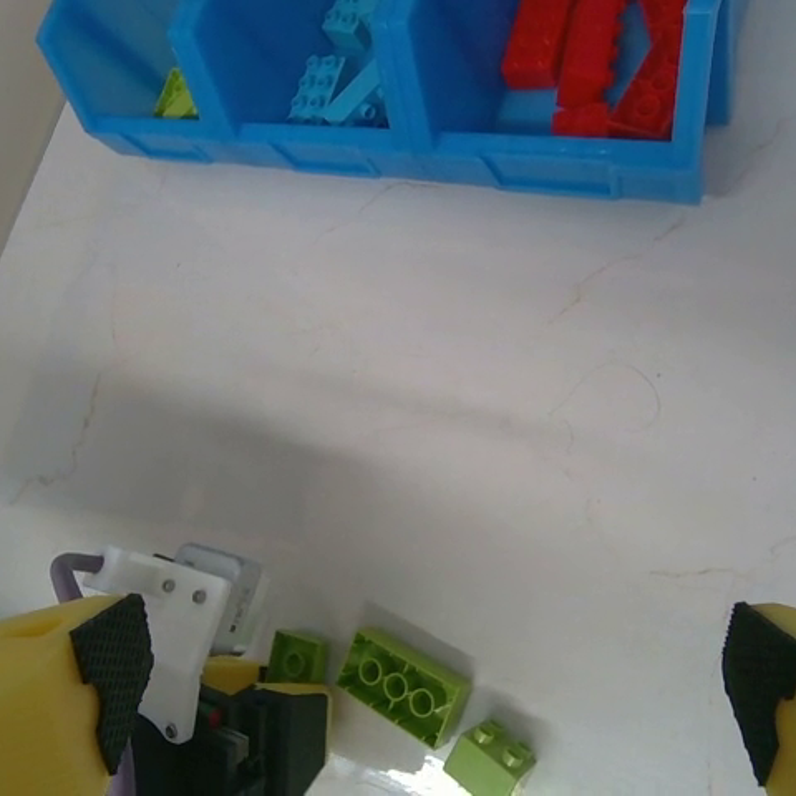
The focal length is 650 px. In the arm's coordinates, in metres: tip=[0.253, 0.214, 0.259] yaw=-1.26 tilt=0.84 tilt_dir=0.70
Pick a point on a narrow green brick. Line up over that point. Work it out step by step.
Narrow green brick: at (407, 687)
Spot straight below the gripper: (638, 608)
Gap right in the picture ≈ -0.112 m
Gap up in the picture ≈ -0.039 m
Picture right, in the arm's axes = (cos(yaw), sin(yaw)) = (cos(-1.26), sin(-1.26)) = (0.306, -0.952)
Picture up, in the arm's axes = (-sin(yaw), cos(yaw)) = (0.952, 0.306)
Move = gap right * picture right + gap up * picture up = -0.112 * (0.306, -0.952) + (-0.039) * (0.952, 0.306) = (-0.071, 0.095) m
Goal = tip + move = (0.253, 0.214) + (-0.071, 0.095) = (0.182, 0.309) m
Distance to move = sqrt((-0.071)^2 + 0.095^2) = 0.119 m
Already lined up (within 0.02 m)? 0.119 >= 0.02, so no
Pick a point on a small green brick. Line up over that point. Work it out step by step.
Small green brick: at (300, 655)
Spot straight below the gripper: (638, 608)
Gap right in the picture ≈ -0.179 m
Gap up in the picture ≈ -0.028 m
Picture right, in the arm's axes = (cos(yaw), sin(yaw)) = (cos(-1.26), sin(-1.26)) = (0.306, -0.952)
Picture up, in the arm's axes = (-sin(yaw), cos(yaw)) = (0.952, 0.306)
Move = gap right * picture right + gap up * picture up = -0.179 * (0.306, -0.952) + (-0.028) * (0.952, 0.306) = (-0.081, 0.162) m
Goal = tip + move = (0.253, 0.214) + (-0.081, 0.162) = (0.172, 0.376) m
Distance to move = sqrt((-0.081)^2 + 0.162^2) = 0.181 m
Already lined up (within 0.02 m)? 0.181 >= 0.02, so no
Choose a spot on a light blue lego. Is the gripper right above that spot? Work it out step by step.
Light blue lego: at (359, 103)
Spot straight below the gripper: (638, 608)
Gap right in the picture ≈ -0.143 m
Gap up in the picture ≈ 0.307 m
Picture right, in the arm's axes = (cos(yaw), sin(yaw)) = (cos(-1.26), sin(-1.26)) = (0.306, -0.952)
Picture up, in the arm's axes = (-sin(yaw), cos(yaw)) = (0.952, 0.306)
Move = gap right * picture right + gap up * picture up = -0.143 * (0.306, -0.952) + 0.307 * (0.952, 0.306) = (0.249, 0.230) m
Goal = tip + move = (0.253, 0.214) + (0.249, 0.230) = (0.502, 0.444) m
Distance to move = sqrt(0.249^2 + 0.230^2) = 0.339 m
Lined up (within 0.02 m)? 0.339 >= 0.02, so no
